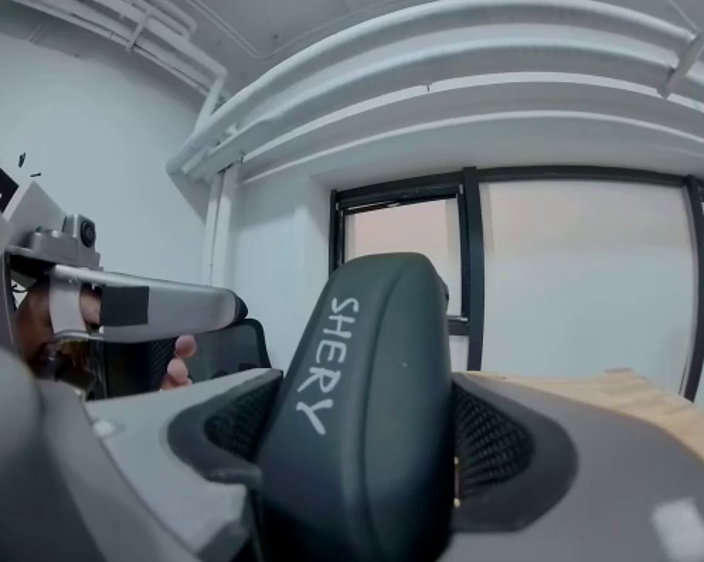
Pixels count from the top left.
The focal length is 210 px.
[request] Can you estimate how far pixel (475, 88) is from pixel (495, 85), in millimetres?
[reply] 96 millimetres
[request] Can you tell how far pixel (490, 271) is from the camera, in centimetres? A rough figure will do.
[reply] 104 centimetres
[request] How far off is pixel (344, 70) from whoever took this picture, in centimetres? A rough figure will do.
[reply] 104 centimetres
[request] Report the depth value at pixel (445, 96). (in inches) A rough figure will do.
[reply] 30 inches
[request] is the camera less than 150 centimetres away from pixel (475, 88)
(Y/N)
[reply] Y
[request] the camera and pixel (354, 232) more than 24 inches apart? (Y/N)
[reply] Y
